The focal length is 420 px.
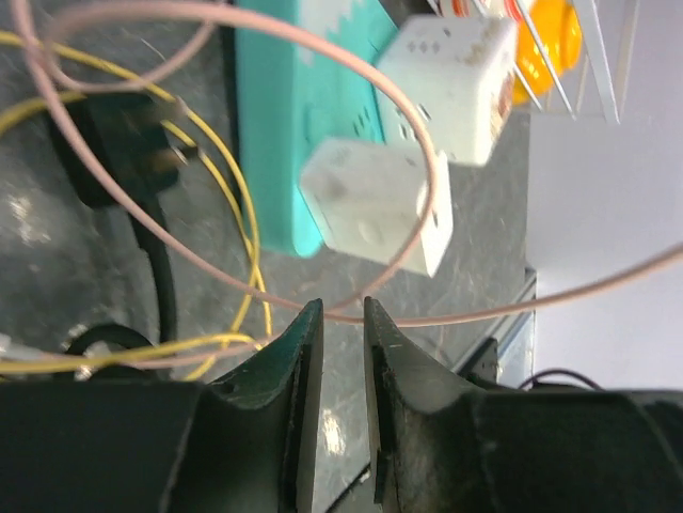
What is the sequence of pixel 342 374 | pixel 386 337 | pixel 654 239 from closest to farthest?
pixel 386 337 < pixel 342 374 < pixel 654 239

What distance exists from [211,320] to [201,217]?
0.159ft

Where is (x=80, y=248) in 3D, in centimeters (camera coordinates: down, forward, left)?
(-0.3, 14.9, 9.6)

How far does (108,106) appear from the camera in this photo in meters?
0.13

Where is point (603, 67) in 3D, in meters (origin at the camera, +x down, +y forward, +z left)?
(-0.134, 0.293, -0.181)

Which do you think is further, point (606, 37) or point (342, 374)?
point (606, 37)

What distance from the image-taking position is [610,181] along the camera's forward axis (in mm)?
566

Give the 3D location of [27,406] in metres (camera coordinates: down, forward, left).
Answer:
(0.012, 0.033, 0.026)

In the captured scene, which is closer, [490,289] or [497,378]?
[490,289]

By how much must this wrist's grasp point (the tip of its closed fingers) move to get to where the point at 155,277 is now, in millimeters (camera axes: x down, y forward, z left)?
(-11, 5, 70)

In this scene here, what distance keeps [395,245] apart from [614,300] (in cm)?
58.2

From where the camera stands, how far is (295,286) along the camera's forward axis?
240 mm

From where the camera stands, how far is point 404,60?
0.20m

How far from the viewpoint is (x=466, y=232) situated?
432 mm

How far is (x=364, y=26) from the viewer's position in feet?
0.64

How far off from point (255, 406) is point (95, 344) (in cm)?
11.6

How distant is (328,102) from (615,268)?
586 millimetres

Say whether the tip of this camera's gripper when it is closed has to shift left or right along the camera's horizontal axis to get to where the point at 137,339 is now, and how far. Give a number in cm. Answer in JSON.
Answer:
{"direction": "left", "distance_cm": 7.6}

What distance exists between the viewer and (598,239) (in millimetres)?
603

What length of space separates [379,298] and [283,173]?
15.9cm

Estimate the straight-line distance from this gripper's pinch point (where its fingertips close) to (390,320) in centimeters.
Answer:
3.3

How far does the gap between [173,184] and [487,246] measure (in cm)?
40.2

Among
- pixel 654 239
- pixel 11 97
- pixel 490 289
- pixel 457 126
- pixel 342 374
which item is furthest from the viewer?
pixel 654 239

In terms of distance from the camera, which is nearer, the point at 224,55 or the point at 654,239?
the point at 224,55

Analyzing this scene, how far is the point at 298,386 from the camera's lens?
0.332 feet

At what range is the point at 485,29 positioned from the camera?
7.86 inches

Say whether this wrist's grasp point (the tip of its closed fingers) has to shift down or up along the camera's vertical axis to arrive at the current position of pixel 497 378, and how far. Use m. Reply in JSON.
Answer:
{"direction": "down", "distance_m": 0.146}
